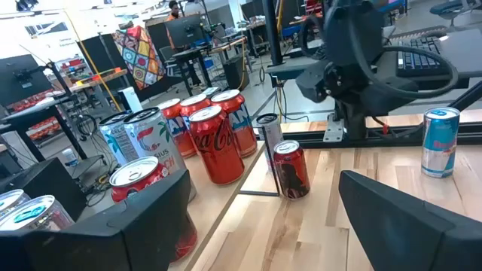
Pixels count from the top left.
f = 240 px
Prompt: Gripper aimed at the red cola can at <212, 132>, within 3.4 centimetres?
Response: No.

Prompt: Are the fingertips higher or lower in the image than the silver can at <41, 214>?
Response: Higher.

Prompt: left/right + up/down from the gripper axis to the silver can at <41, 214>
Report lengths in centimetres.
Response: 19.0 centimetres to the left, 8.2 centimetres down.

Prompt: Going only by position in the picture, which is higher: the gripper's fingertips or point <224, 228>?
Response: The gripper's fingertips.

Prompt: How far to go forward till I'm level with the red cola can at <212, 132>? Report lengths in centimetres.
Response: 25.5 centimetres.

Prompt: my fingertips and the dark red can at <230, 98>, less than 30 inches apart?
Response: Yes.

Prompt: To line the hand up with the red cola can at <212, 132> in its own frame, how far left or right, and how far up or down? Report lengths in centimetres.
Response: 5.8 centimetres to the left, 6.3 centimetres down.

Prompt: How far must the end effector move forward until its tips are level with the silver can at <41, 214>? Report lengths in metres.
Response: 0.081 metres.

